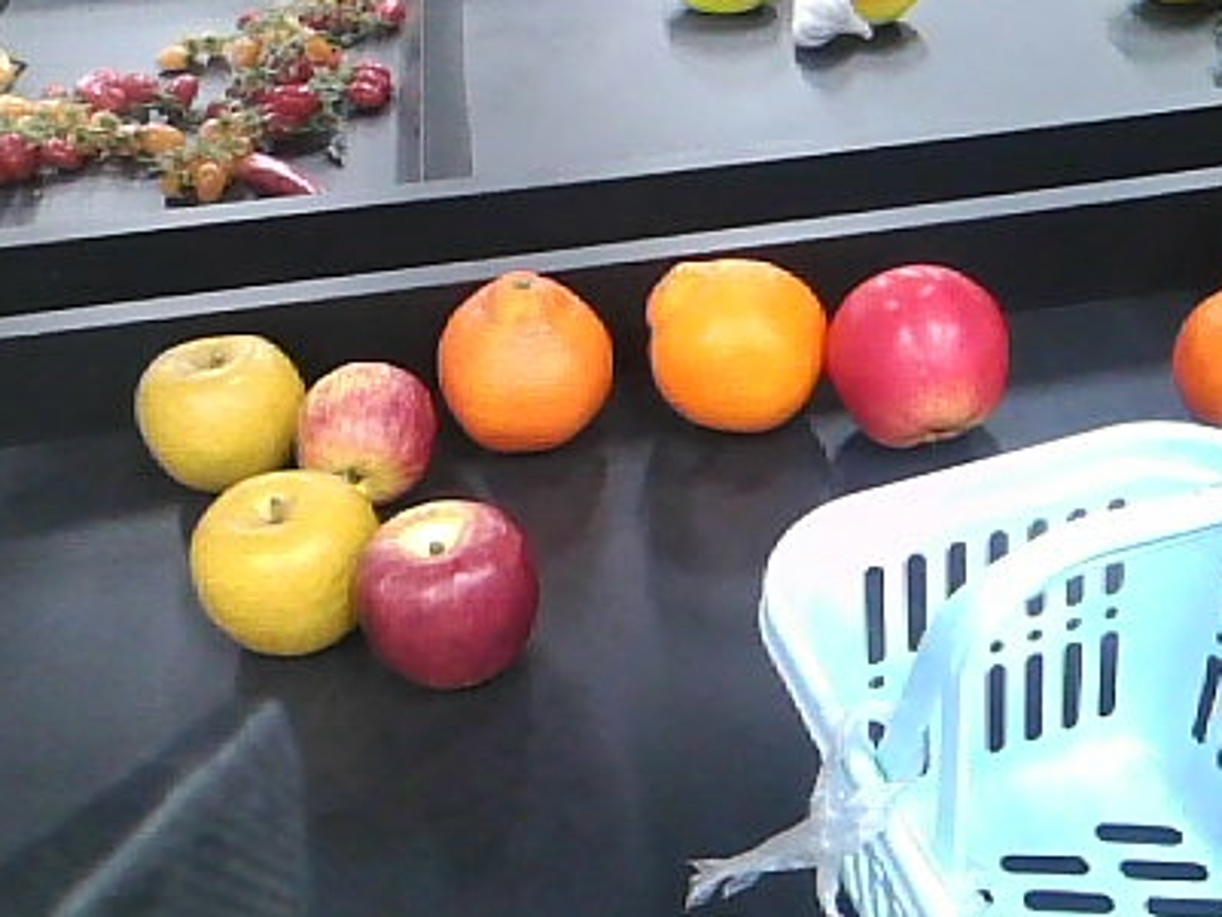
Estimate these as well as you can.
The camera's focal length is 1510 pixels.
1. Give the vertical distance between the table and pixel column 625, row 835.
0.0cm
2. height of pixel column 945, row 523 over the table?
13.7cm
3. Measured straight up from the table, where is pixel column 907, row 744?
17.0cm
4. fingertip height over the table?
38.3cm
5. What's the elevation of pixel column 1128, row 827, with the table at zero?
0.0cm
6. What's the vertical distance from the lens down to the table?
47.8cm
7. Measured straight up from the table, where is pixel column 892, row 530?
13.9cm
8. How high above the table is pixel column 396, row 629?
4.2cm
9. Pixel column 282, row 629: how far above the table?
2.6cm
